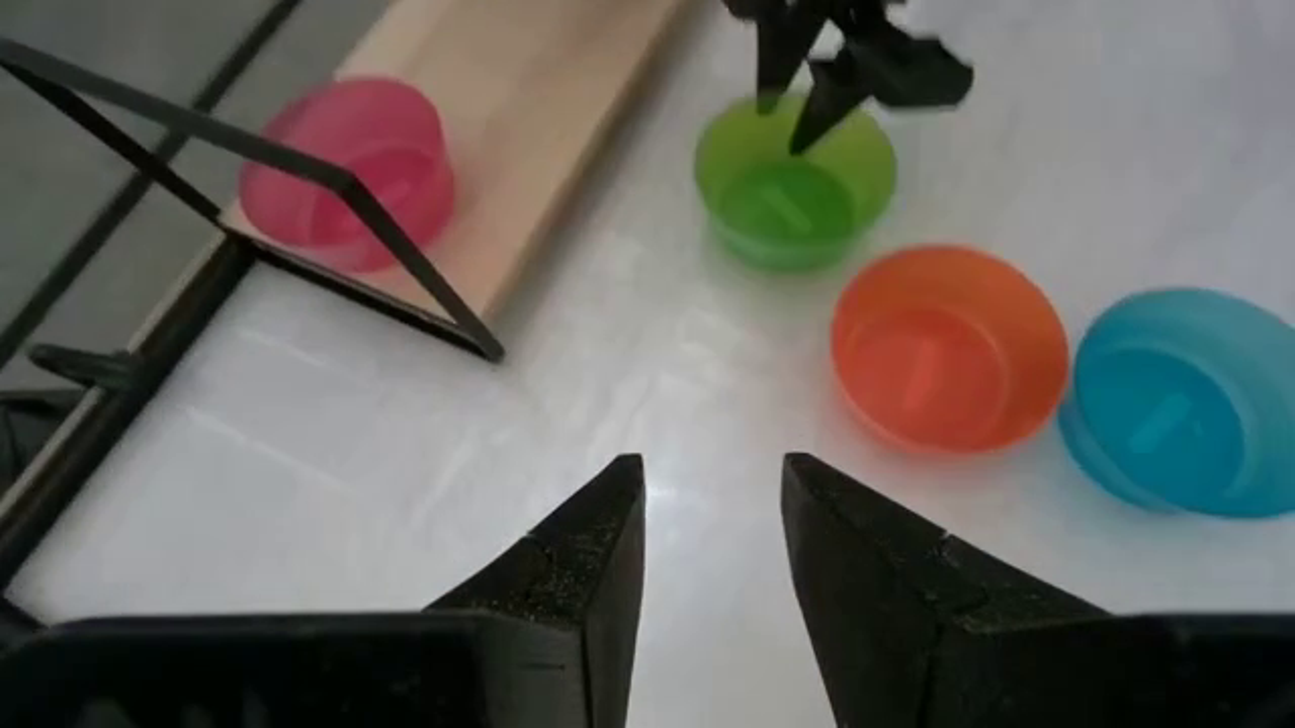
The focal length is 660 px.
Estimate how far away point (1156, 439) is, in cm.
35.0
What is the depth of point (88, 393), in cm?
42.7
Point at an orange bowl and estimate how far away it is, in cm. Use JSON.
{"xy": [952, 350], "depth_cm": 37.8}
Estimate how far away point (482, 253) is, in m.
0.382
